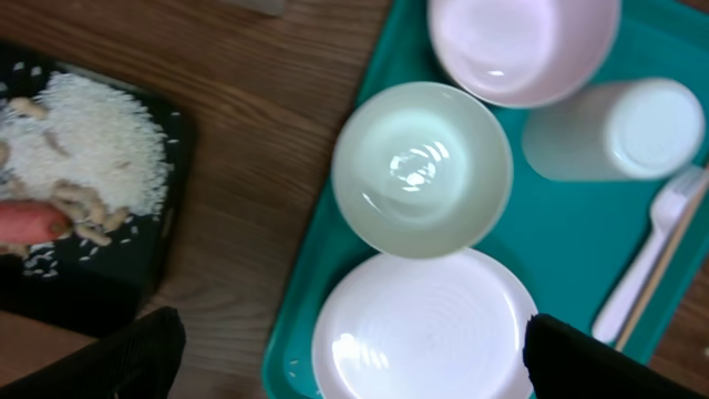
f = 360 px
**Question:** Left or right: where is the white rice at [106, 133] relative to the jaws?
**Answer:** Left.

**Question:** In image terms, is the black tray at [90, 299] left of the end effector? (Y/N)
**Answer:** Y.

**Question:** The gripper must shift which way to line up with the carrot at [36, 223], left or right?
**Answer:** Left.

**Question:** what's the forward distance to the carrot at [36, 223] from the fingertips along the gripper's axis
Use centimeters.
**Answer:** 15.0cm.

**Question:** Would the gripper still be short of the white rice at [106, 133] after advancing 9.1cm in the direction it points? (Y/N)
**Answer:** Y.

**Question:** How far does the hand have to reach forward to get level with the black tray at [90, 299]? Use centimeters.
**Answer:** 15.7cm.

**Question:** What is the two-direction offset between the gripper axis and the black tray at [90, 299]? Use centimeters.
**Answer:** Left 21.9cm, down 13.1cm.

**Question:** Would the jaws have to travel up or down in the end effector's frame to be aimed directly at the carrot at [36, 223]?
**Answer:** Down.

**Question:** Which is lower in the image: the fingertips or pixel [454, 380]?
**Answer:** Pixel [454, 380].

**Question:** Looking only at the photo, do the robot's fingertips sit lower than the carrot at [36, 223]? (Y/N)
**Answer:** Y.

